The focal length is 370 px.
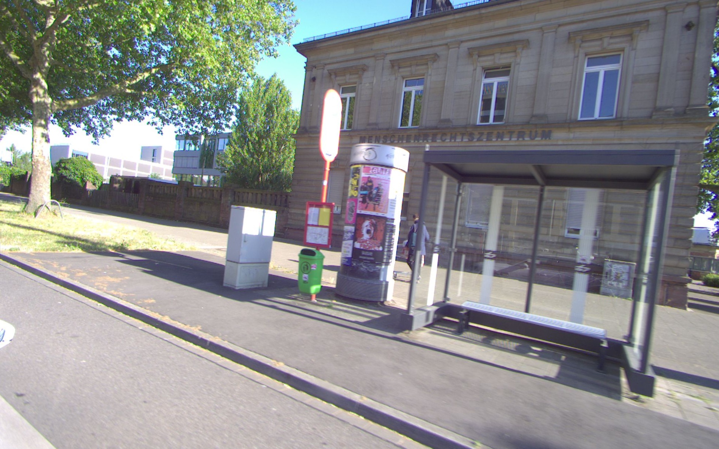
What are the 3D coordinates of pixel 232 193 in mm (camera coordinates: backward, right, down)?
(-21688, -7532, -2319)

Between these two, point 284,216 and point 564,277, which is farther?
point 284,216

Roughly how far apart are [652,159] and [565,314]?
198 inches

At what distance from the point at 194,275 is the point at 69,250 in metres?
3.74

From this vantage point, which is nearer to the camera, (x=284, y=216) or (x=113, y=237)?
(x=113, y=237)

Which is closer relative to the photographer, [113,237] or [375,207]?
[375,207]

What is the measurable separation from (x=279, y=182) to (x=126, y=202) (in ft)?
45.4

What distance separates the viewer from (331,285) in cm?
846

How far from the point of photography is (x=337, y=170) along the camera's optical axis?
17989 mm

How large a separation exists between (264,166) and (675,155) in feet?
114

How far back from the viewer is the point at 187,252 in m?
11.0

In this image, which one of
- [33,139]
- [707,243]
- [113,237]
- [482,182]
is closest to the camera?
[482,182]

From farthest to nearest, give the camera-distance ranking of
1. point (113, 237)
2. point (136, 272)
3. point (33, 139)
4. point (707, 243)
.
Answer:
point (707, 243)
point (33, 139)
point (113, 237)
point (136, 272)

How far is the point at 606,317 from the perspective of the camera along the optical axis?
26.1ft

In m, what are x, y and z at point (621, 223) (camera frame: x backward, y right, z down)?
(-11.62, 8.20, -0.34)

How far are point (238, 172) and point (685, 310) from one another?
3431 cm

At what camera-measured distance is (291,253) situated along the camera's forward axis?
13.7 m

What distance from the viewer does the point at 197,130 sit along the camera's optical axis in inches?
941

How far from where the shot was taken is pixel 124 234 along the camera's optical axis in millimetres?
13123

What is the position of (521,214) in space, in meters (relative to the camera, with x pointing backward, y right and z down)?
(-13.23, 5.72, -0.68)

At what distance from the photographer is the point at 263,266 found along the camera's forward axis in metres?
7.07

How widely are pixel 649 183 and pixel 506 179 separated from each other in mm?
1842

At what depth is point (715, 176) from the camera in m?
23.8
